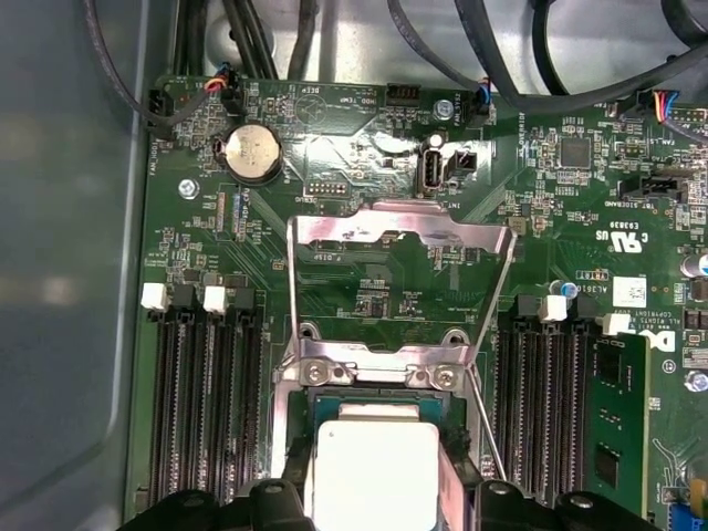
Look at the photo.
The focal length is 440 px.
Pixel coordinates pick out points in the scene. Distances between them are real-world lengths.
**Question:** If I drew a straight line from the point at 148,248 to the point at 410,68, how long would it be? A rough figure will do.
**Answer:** ~5 inches

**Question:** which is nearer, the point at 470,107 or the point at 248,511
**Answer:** the point at 248,511

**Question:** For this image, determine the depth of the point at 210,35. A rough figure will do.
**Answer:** ~7 inches

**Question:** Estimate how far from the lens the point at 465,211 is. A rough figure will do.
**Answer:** ~7 inches

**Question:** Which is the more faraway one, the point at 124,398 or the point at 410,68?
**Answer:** the point at 410,68

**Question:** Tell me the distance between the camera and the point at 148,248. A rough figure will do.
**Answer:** ~6 inches

